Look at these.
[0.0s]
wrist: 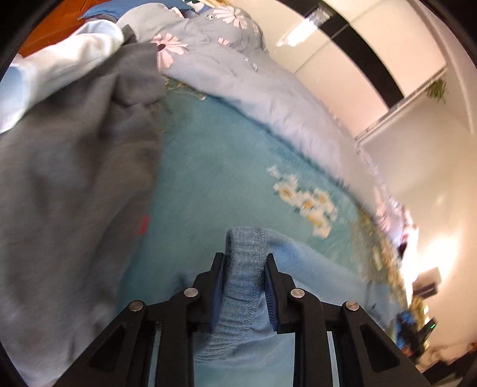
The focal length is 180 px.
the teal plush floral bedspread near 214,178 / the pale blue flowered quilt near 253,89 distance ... 28.0 cm
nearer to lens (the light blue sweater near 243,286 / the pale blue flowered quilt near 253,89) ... The light blue sweater
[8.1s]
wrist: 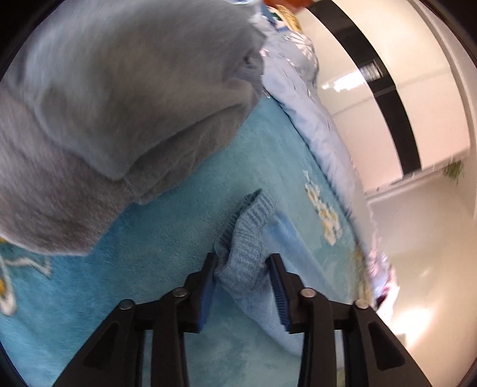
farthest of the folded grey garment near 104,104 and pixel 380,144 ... Pixel 380,144
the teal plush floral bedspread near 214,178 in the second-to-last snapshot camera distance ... 26.0 cm
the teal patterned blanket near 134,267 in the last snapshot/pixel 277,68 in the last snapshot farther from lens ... Pixel 277,68 in the last snapshot
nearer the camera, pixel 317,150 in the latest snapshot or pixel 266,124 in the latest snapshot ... Pixel 266,124 in the latest snapshot
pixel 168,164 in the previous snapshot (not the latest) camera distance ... 22.3 cm
